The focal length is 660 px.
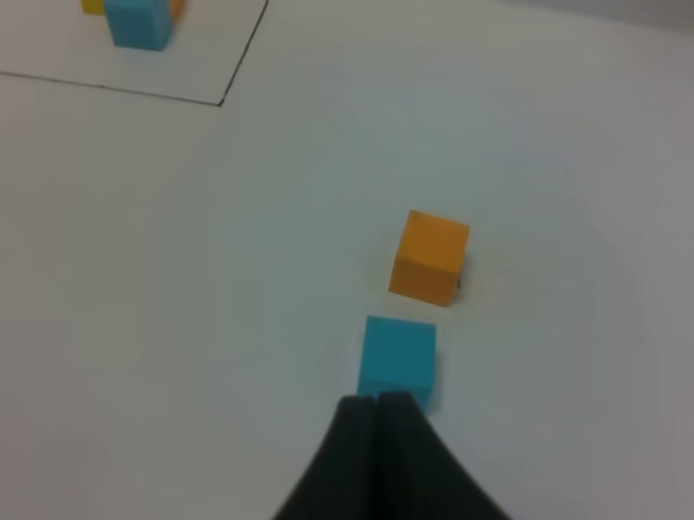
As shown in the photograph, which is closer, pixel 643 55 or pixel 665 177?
pixel 665 177

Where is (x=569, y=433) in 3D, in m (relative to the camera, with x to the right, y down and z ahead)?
(0.125, 0.098, 0.378)

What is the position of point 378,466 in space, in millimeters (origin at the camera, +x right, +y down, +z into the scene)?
(4, 31, 101)

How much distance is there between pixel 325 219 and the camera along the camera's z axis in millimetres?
461

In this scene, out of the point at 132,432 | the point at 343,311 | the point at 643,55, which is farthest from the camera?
the point at 643,55

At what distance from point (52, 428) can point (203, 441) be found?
0.262 ft

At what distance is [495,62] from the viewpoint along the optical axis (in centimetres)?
58.8

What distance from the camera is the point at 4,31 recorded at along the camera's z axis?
55.4cm

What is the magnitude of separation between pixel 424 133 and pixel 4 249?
310 millimetres

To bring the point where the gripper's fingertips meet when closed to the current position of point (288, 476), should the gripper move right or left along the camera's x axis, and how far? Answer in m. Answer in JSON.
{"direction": "left", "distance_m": 0.035}

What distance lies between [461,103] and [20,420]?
39.6 cm

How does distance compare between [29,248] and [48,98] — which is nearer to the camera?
[29,248]

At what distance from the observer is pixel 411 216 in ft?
1.37

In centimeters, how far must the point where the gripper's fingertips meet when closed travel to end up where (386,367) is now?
23.5

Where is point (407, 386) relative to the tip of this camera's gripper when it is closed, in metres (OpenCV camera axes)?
(0.028, 0.036, 0.229)

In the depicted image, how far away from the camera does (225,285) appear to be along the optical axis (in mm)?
421

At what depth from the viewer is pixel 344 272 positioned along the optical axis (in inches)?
17.13

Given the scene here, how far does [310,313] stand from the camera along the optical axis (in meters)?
0.41

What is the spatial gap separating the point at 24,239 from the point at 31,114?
0.12 m

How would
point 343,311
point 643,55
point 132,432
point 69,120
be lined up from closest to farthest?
point 132,432 < point 343,311 < point 69,120 < point 643,55

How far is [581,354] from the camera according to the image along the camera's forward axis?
41.1 centimetres

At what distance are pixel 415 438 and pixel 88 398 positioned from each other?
0.32 m

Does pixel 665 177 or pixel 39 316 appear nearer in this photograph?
pixel 39 316

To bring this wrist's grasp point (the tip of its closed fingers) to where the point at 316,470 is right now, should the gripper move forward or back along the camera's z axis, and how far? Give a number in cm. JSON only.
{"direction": "back", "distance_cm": 3.0}

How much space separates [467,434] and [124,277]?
0.23 meters

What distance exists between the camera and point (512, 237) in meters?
0.47

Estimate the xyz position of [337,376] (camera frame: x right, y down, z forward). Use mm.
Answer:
(-7, 68, 389)
